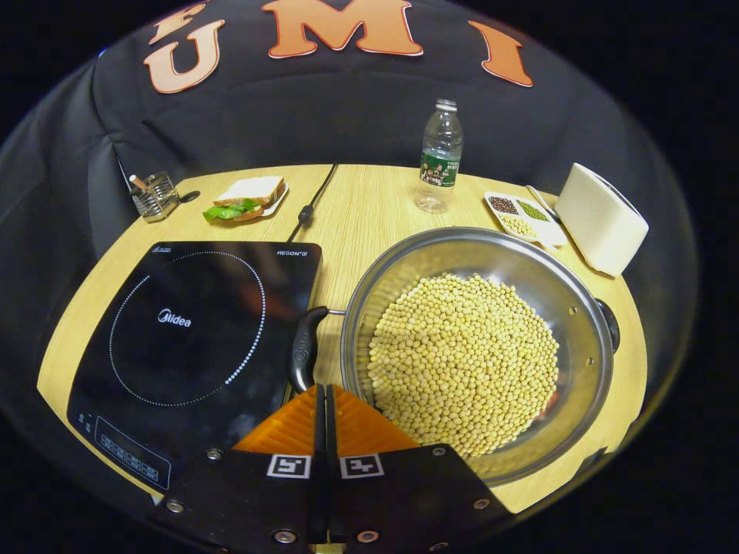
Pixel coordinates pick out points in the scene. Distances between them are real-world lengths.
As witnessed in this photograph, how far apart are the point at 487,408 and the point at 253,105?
30.78 inches

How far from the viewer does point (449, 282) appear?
285mm

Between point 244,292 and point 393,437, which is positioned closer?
point 393,437

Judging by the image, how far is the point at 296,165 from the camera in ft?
1.961

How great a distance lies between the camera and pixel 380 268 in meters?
0.226

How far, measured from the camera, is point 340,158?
0.583 m

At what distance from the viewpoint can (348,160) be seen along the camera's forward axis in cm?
58.9

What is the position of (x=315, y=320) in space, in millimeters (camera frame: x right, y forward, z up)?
(-39, 176, -36)

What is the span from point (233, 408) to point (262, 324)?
82 mm

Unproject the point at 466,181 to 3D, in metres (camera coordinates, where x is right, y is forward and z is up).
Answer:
(0.237, 0.509, 0.247)

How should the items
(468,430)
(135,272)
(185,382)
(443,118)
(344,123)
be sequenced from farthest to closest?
1. (344,123)
2. (443,118)
3. (135,272)
4. (468,430)
5. (185,382)

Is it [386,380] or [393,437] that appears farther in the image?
[386,380]

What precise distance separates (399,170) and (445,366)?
0.490m

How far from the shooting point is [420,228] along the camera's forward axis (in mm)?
370

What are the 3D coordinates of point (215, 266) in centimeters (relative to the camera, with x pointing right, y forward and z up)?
(-16.0, 22.4, 1.3)

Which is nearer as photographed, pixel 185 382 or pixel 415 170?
pixel 185 382

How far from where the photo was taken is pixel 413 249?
24.8 cm

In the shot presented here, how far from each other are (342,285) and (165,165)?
33.58 inches

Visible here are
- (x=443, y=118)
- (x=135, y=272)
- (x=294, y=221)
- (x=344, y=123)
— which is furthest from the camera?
(x=344, y=123)

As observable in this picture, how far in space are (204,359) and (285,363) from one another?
0.075 meters

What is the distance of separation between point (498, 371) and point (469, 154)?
1.934ft

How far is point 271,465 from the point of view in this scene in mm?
54

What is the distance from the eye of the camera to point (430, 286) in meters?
0.278
